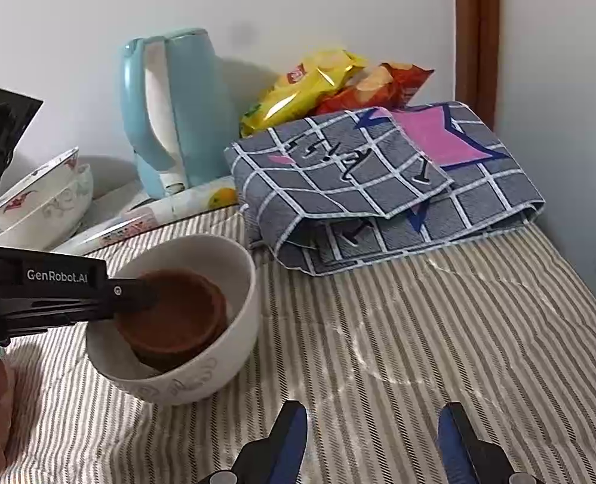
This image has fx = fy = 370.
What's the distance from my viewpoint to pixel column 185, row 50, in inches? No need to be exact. about 15 in
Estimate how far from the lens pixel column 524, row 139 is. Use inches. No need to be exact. about 18 in
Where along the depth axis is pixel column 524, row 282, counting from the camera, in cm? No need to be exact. about 25 cm
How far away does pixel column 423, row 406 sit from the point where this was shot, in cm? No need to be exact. about 19 cm
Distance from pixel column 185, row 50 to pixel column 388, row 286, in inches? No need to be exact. about 14 in
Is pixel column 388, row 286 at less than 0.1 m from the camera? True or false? false
